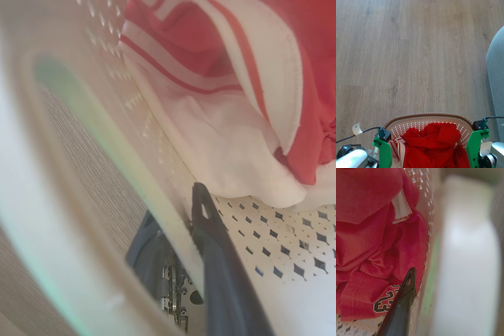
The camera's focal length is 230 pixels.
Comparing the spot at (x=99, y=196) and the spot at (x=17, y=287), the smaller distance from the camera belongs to the spot at (x=99, y=196).
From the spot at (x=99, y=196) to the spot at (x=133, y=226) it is 3.4 inches.
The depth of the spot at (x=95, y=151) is 15.2 inches.
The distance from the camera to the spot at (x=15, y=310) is 20.2 inches.
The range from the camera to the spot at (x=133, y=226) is 17.6 inches.
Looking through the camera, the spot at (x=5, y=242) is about 18.0 inches away.
